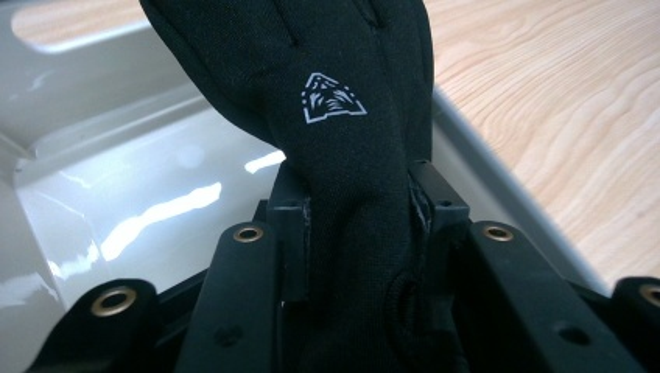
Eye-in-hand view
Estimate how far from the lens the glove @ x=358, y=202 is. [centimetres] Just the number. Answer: 8.6
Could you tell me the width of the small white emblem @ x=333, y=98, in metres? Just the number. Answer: 0.014
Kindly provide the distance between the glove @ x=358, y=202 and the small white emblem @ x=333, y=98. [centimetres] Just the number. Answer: 2.9
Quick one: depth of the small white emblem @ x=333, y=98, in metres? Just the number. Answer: 0.092
